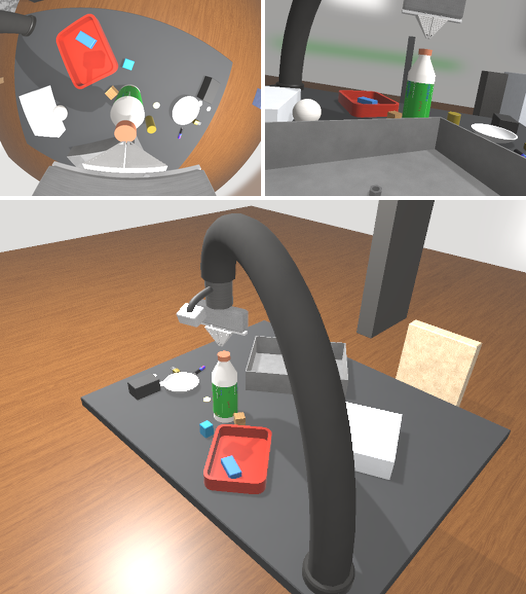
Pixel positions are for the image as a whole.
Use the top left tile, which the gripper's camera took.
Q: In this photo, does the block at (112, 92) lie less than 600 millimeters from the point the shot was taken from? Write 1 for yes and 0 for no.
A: 1
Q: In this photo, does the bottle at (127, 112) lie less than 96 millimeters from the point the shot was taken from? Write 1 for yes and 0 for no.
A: 0
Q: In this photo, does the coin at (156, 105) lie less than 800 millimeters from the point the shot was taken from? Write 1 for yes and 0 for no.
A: 1
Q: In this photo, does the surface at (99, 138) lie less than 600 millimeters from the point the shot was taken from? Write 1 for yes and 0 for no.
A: 1
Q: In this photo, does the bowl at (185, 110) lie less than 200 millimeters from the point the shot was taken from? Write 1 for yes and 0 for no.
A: 0
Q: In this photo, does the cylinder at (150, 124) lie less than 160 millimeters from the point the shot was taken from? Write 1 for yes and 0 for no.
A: 0
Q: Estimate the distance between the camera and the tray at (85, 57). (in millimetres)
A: I'd estimate 278 millimeters.
